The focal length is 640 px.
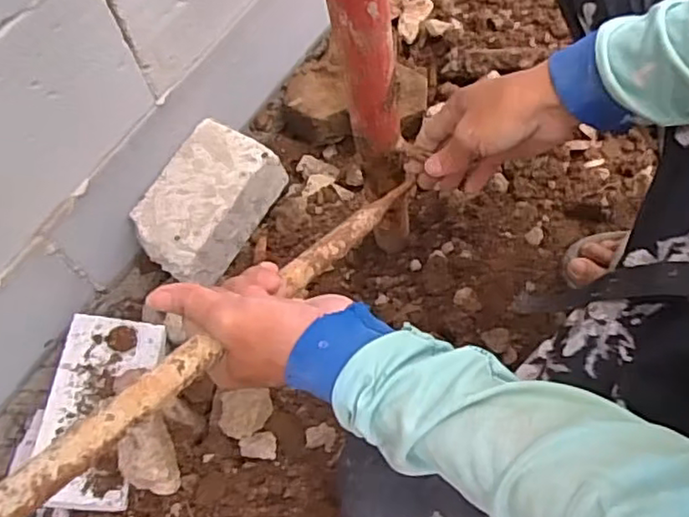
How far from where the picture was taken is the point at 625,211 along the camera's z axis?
0.72 m

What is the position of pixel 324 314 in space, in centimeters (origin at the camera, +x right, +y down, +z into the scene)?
(-1.1, 3.3, 37.7)

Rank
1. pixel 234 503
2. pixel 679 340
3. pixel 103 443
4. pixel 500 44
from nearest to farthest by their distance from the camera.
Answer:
pixel 103 443
pixel 679 340
pixel 234 503
pixel 500 44

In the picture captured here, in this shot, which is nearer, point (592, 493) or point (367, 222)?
point (592, 493)

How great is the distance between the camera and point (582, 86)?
429 millimetres

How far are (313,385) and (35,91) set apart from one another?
1.196ft

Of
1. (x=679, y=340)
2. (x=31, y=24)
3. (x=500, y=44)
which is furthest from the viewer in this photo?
(x=500, y=44)

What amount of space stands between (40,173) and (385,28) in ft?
1.19

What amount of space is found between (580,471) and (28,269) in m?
0.57

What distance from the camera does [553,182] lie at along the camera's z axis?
0.77 metres

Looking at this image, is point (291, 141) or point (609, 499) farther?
point (291, 141)

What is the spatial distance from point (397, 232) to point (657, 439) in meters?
0.51

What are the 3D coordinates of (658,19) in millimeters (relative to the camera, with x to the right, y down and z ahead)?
(193, -147, 384)

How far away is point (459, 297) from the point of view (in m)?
0.67

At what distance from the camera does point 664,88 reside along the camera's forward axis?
0.40 meters

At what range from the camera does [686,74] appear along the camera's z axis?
1.245 feet

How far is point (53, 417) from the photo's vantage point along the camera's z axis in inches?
26.31

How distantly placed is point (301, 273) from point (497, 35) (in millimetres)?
601

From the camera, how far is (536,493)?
0.29 meters

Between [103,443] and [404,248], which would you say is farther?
[404,248]

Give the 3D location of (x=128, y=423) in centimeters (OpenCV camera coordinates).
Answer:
(-11.2, 8.6, 33.5)

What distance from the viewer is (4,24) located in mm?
483

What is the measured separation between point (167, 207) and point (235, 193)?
3.14 inches
